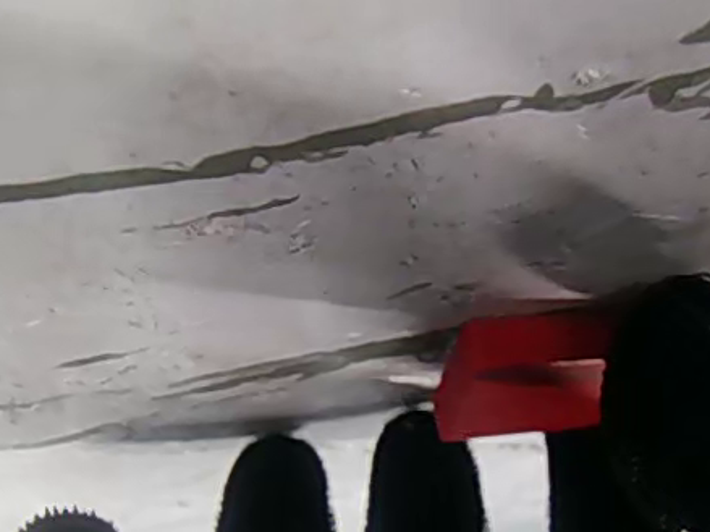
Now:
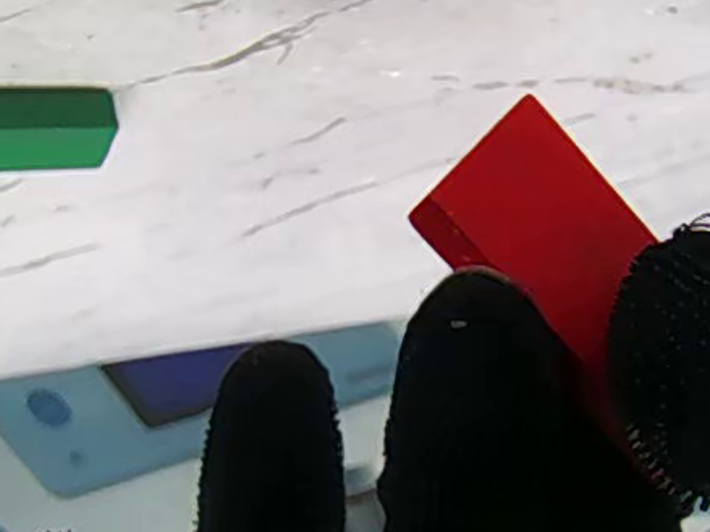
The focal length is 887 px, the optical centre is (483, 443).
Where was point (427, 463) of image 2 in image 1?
on the gripper
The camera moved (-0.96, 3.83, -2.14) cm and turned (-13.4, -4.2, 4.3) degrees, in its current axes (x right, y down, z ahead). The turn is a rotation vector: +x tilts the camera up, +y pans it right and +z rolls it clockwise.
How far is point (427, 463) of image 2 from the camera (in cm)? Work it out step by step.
In image 1: it moves with the camera, so can't triangulate
Depth ≈ 10.2 cm
